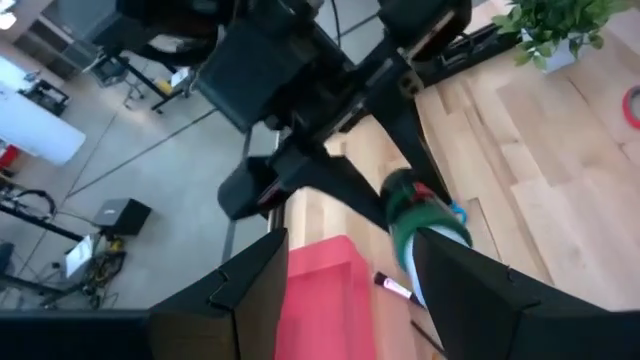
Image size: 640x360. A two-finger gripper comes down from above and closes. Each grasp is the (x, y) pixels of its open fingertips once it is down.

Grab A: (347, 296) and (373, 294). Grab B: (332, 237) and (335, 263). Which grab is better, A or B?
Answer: B

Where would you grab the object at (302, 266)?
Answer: [[324, 267], [348, 230]]

